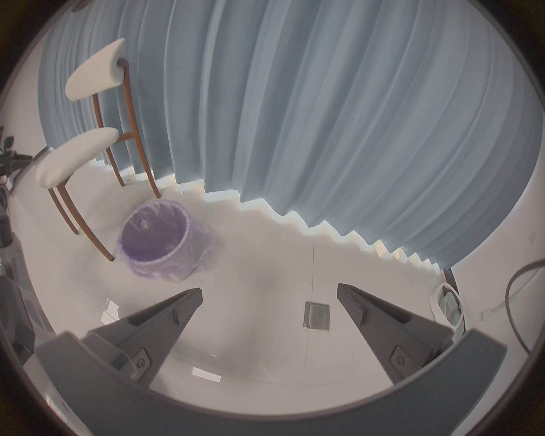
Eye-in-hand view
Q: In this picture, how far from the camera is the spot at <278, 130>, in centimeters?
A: 56.3 centimeters.
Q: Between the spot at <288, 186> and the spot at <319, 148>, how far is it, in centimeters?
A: I get 22.1 centimeters.
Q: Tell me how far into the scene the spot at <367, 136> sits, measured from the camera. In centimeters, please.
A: I'd estimate 41.5 centimeters.
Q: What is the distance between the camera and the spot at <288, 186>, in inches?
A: That's 26.4 inches.
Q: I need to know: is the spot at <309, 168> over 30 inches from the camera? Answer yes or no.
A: no
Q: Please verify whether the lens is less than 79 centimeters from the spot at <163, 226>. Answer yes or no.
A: yes
